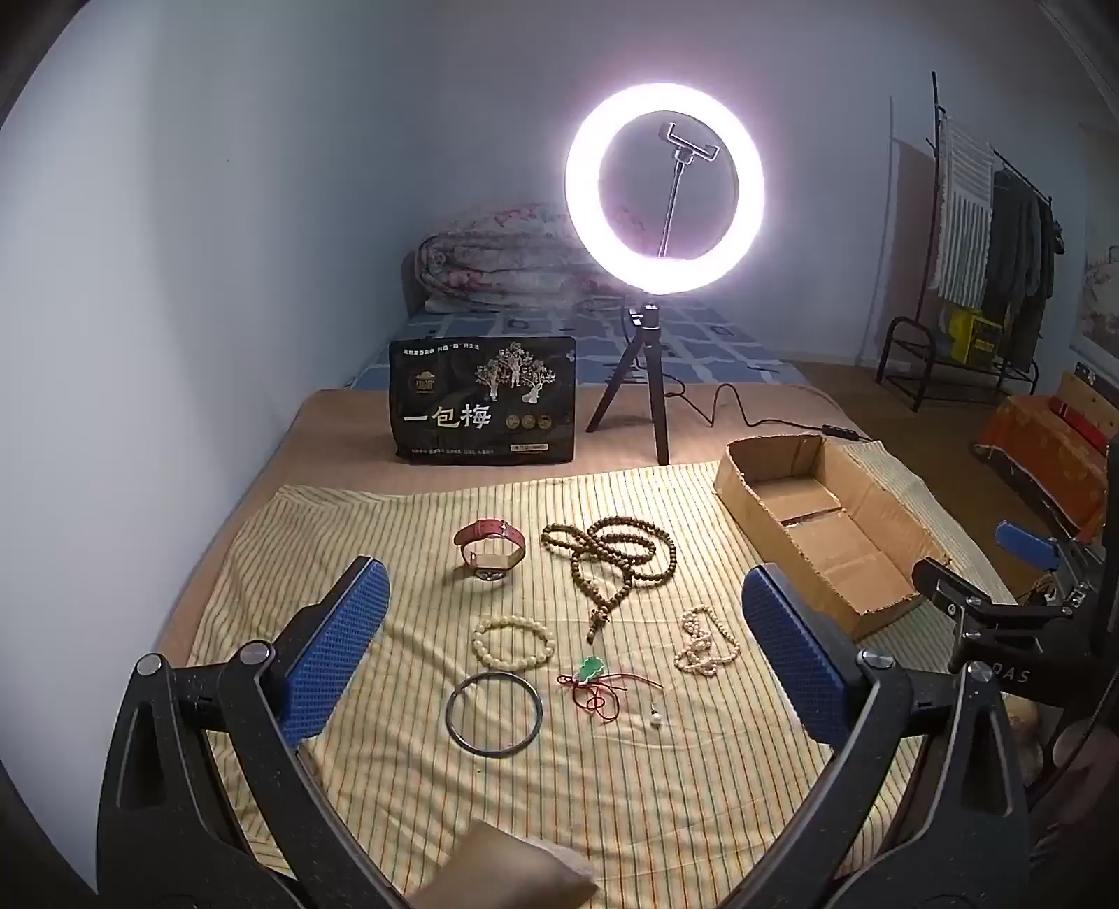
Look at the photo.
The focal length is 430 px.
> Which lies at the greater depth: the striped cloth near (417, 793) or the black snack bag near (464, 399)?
black snack bag
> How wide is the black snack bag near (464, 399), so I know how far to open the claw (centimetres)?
15.7
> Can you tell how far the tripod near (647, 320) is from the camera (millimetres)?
510
